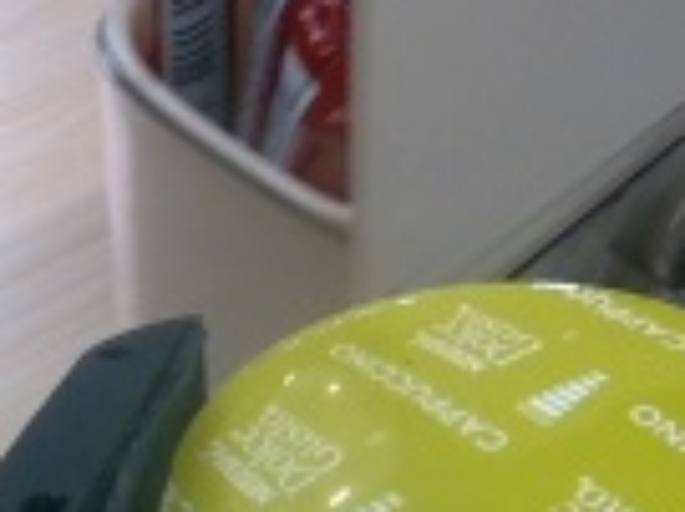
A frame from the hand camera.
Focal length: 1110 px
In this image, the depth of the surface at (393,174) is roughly 13.5 cm.
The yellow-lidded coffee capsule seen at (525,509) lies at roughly 7.0 cm from the camera.
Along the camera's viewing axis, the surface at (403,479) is 7.3 cm out.
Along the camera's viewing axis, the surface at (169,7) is 16.7 cm out.
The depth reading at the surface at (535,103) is 15.8 cm.
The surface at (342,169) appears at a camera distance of 15.3 cm.
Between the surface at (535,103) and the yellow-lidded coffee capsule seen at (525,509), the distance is 9.6 cm.
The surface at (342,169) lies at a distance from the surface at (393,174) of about 1.9 cm.
